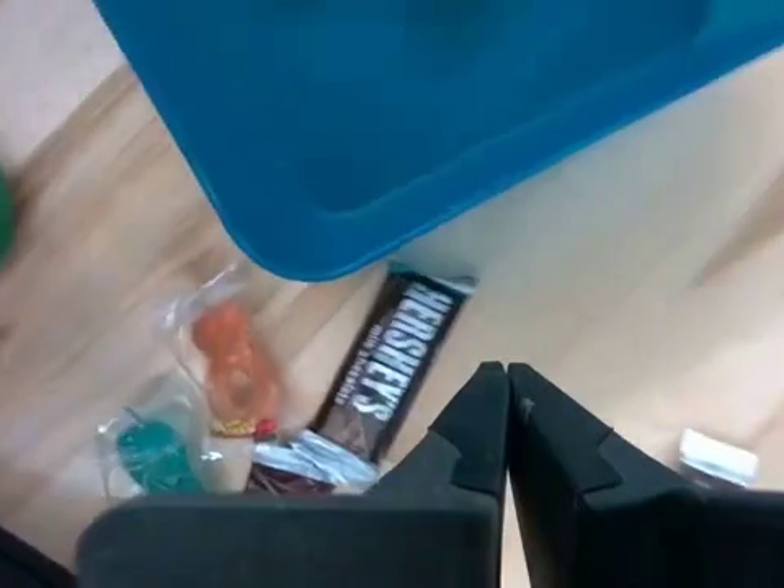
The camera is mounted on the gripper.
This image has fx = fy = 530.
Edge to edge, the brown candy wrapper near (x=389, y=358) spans 2.8 centimetres.
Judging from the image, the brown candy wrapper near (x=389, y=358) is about 7.1 centimetres long.
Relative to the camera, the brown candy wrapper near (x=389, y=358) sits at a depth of 19.4 centimetres.
